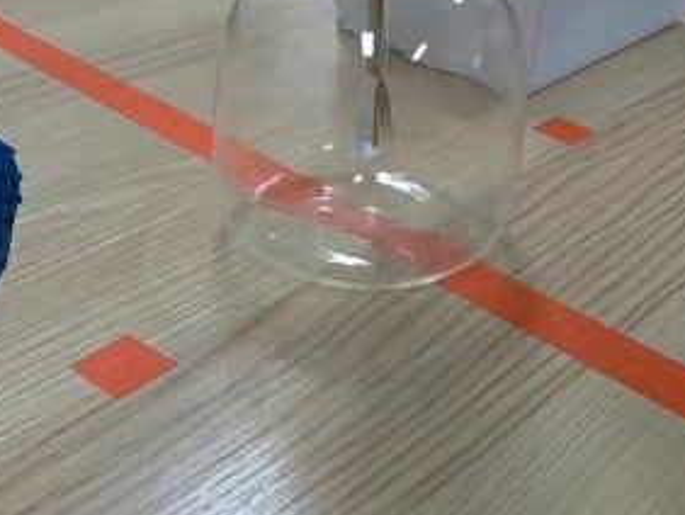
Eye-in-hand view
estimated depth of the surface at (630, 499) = 8.8 in
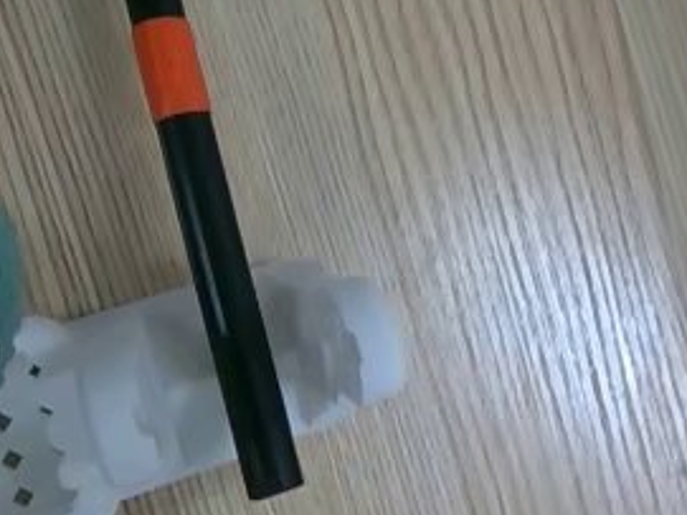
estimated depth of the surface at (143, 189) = 9.3 in
